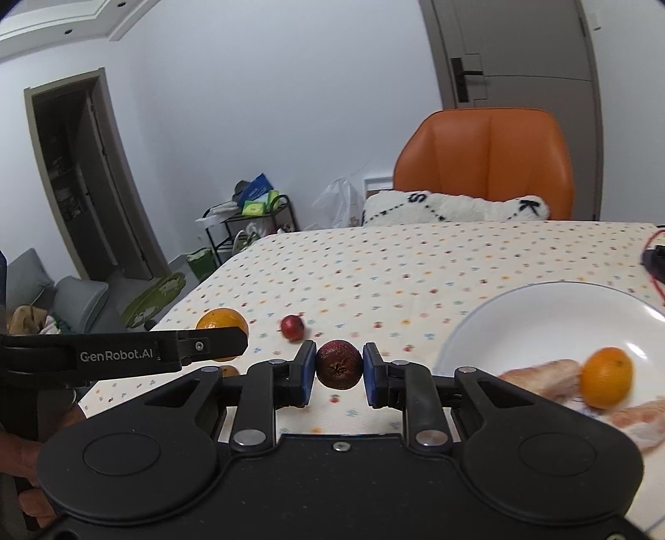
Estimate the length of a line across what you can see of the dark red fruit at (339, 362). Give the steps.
Real size ≈ 2.1 cm
Edges: (339, 339), (339, 389)
Size in the image = 389 − 339 = 50 px
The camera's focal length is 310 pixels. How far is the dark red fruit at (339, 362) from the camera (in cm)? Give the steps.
Depth = focal length × real size ÷ size in the image = 310 × 2.1 ÷ 50 = 13.0 cm
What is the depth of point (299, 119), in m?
1.629
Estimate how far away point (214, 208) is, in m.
1.877
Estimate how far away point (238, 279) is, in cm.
43.6
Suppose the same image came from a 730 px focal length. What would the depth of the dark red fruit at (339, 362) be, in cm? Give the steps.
Depth = focal length × real size ÷ size in the image = 730 × 2.1 ÷ 50 = 30.7 cm
